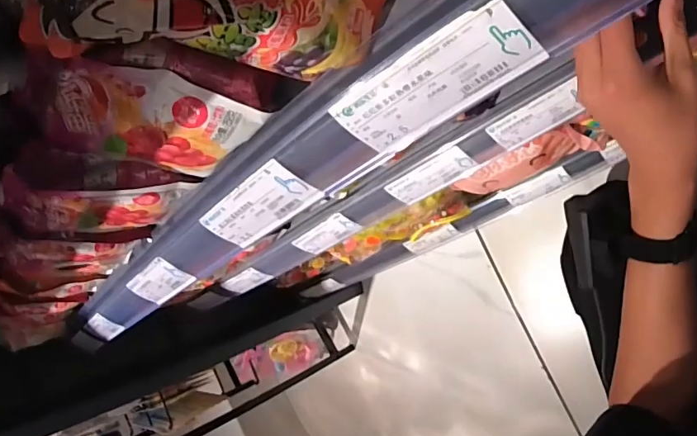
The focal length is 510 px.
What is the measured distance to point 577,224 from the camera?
35.5 centimetres

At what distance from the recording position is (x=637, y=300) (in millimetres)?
338

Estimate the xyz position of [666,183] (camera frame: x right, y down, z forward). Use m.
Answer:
(0.203, -0.018, 0.281)

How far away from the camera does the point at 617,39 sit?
24.8 centimetres

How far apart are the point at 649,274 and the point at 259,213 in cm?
27.5

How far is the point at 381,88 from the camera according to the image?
226mm

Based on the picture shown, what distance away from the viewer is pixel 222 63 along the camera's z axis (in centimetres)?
22.9

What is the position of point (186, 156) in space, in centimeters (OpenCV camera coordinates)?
(-8.6, -2.9, 25.6)

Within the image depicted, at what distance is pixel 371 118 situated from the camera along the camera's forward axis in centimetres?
24.1

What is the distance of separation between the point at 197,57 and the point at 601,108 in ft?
0.768

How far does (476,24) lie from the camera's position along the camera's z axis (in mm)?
190

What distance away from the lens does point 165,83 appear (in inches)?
8.60

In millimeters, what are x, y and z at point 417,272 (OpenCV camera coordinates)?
(137, 112, 1028)

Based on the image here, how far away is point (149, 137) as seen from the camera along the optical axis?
240 millimetres
